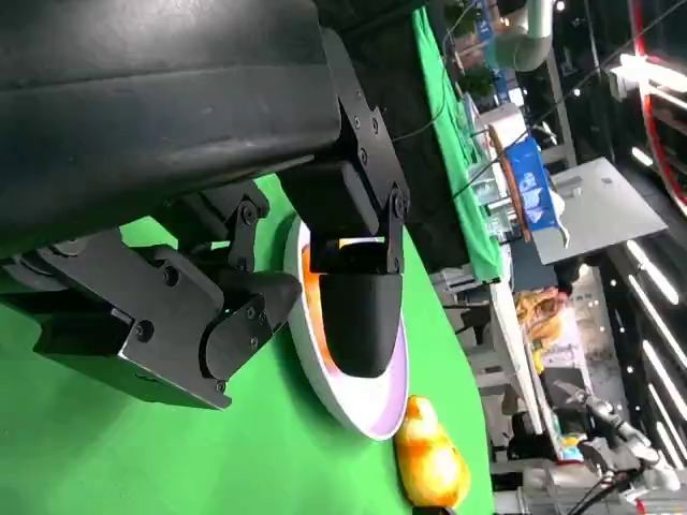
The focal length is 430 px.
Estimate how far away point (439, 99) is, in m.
0.894
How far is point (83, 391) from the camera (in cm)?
14.5
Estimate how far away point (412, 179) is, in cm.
98.9
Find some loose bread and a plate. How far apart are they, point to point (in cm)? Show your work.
Loose bread: pixel (429, 462), depth ~ 36.7 cm
Plate: pixel (365, 402), depth ~ 33.8 cm
Gap in the image plane ~ 8.6 cm
Depth gap = 36.7 - 33.8 = 2.9 cm
Total distance = sqrt(gap in the image plane**2 + depth gap**2) = sqrt(8.6**2 + 2.9**2) = 9.1 cm
